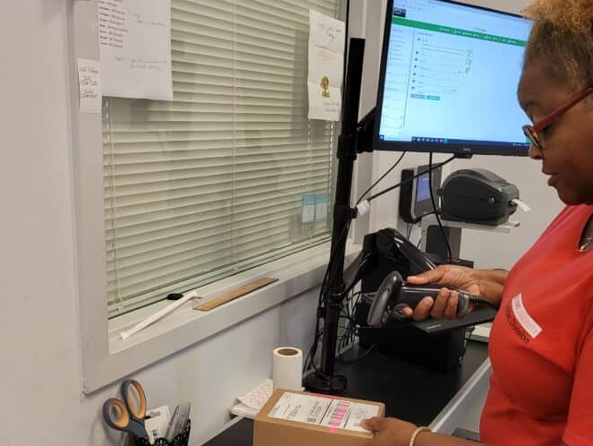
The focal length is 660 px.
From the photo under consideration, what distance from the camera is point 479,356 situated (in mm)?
1844

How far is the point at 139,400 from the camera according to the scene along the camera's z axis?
1.20 meters

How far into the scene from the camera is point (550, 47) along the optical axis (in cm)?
82

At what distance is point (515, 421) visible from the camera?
0.91 meters

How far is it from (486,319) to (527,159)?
154 centimetres

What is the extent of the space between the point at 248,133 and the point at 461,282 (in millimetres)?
649

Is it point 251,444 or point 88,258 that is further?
point 251,444

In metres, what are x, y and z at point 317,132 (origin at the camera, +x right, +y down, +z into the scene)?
(0.06, -0.27, 1.99)

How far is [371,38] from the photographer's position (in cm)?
204

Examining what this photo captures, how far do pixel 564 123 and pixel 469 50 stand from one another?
2.97 ft

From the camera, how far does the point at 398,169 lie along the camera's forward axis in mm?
2219

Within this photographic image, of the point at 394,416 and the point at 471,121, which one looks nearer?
the point at 394,416

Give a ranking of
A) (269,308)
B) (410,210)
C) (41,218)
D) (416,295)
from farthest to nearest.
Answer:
(410,210)
(269,308)
(416,295)
(41,218)

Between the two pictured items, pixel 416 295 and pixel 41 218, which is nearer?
pixel 41 218

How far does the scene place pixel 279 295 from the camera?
1625mm

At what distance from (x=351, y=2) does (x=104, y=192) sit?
44.5 inches

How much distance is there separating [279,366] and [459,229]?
0.96 meters

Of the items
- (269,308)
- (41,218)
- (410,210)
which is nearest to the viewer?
(41,218)

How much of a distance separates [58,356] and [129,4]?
61 centimetres

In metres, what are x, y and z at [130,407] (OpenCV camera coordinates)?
(-0.29, 0.33, 1.17)

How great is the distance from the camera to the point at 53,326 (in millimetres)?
1053

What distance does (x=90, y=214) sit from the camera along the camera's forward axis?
3.58 feet

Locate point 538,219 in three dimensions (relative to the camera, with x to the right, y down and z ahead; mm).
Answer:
(1026, -15, 2721)
